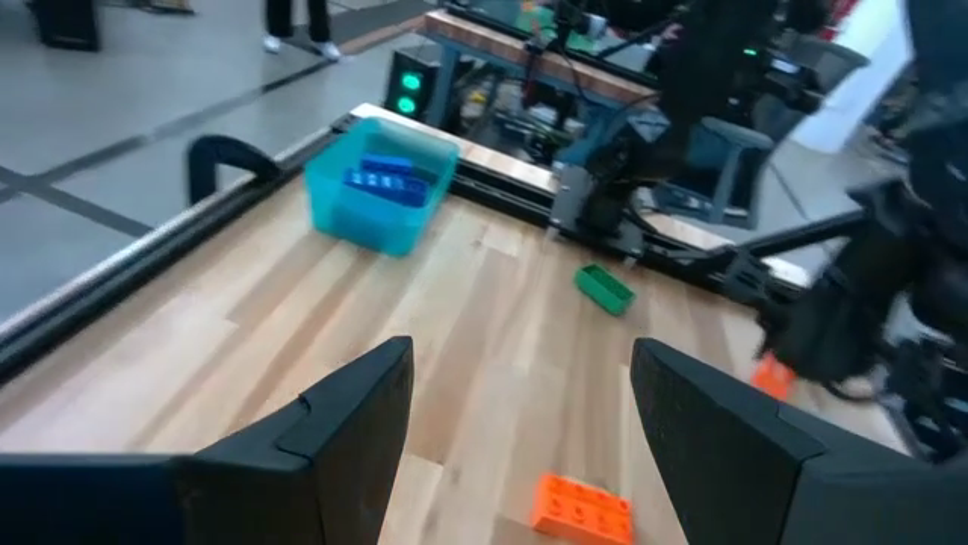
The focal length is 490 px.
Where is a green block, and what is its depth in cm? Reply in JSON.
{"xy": [596, 282], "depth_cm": 54.5}
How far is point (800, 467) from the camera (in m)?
0.058
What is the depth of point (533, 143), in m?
2.477
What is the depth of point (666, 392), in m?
0.090
